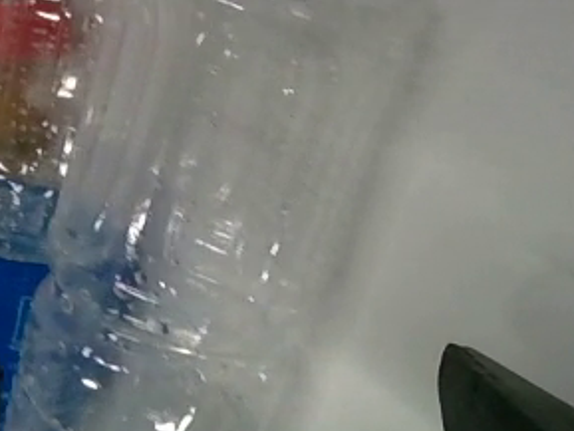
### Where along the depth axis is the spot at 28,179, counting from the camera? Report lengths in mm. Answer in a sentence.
Measured from the camera, the spot at 28,179 is 203mm away.

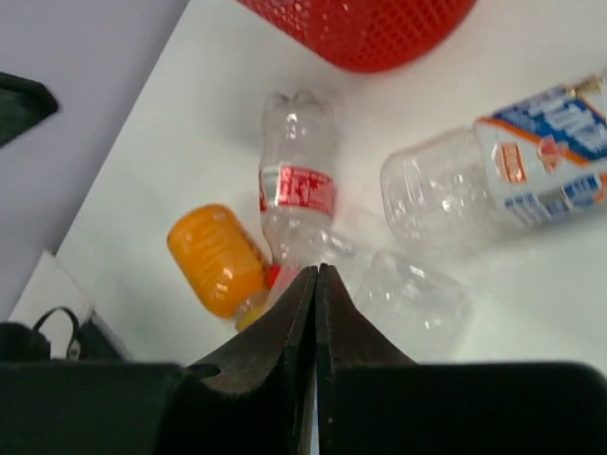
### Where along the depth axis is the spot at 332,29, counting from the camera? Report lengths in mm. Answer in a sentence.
Measured from the camera, the spot at 332,29 is 365mm away.

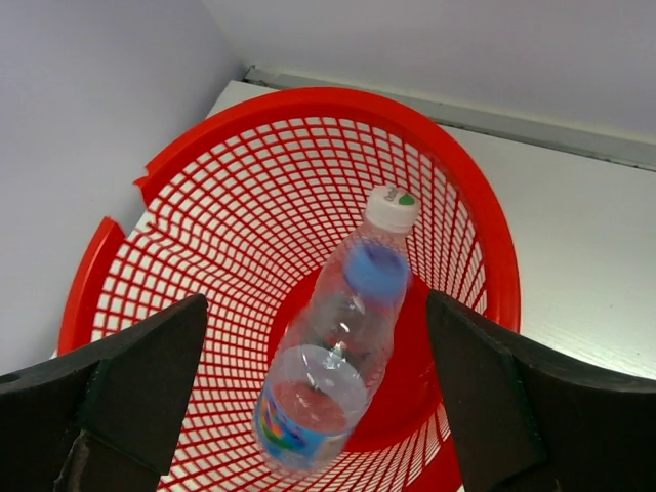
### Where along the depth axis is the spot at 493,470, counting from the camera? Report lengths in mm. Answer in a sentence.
Measured from the camera, the spot at 493,470 is 89mm away.

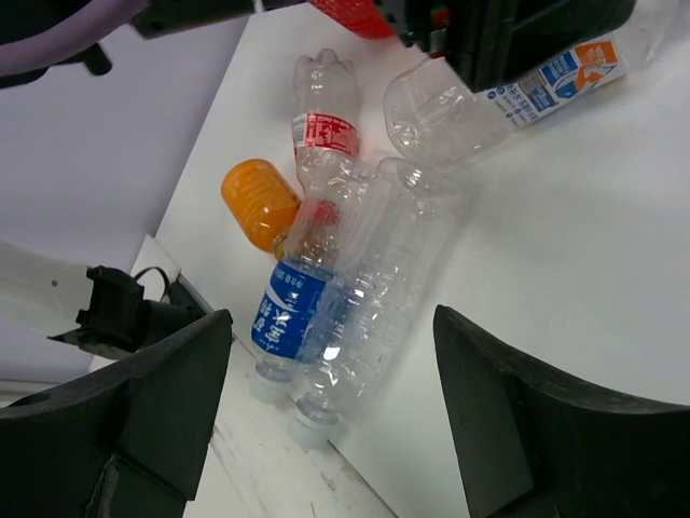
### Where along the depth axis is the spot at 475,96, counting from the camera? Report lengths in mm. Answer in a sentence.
Measured from the camera, the spot at 475,96 is 251mm away.

